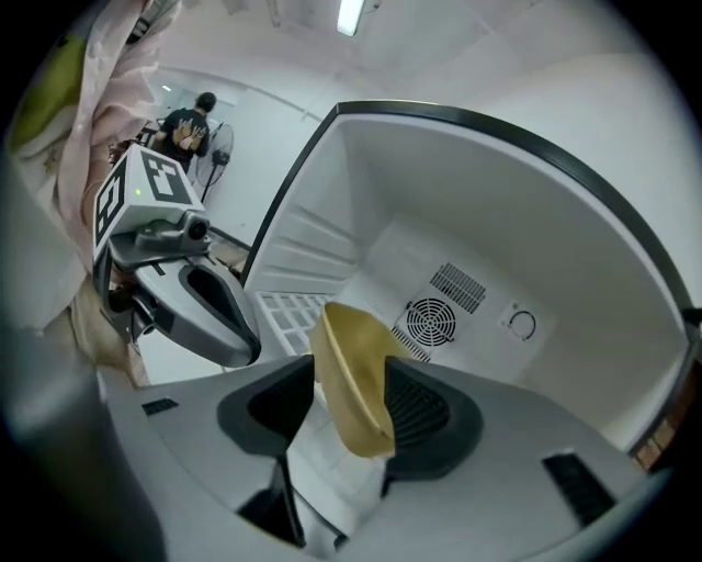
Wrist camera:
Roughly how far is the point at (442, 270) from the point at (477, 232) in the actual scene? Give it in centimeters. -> 9.4 cm
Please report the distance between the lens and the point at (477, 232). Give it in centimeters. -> 18.5 cm
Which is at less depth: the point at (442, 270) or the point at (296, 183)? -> The point at (296, 183)
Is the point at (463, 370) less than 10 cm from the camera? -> No
